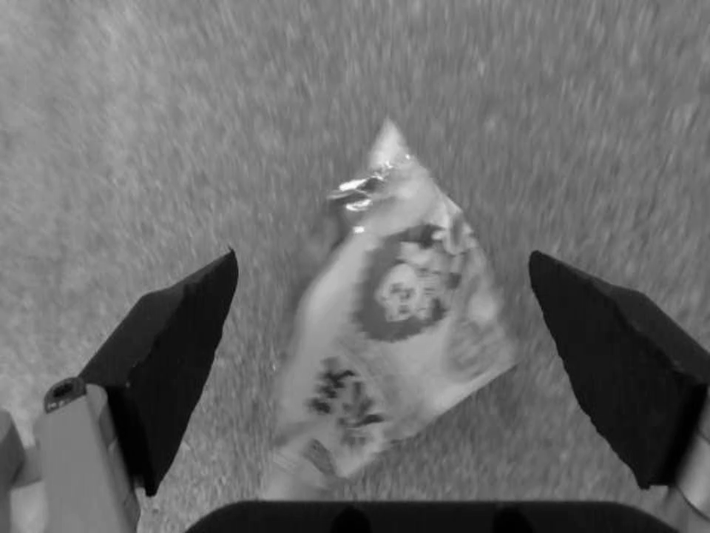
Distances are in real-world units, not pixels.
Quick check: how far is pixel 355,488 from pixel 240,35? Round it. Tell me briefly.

Around 21 centimetres, point to point.

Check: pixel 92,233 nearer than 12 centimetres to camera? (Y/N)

N

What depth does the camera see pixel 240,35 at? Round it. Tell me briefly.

It's about 23 centimetres away.

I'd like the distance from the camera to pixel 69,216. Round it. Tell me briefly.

Approximately 25 centimetres.

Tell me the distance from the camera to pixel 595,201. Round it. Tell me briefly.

16 centimetres, roughly.

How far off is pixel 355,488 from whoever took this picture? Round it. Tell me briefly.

The depth is 17 centimetres.

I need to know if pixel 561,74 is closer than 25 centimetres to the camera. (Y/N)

Y

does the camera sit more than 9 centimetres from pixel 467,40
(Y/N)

Y

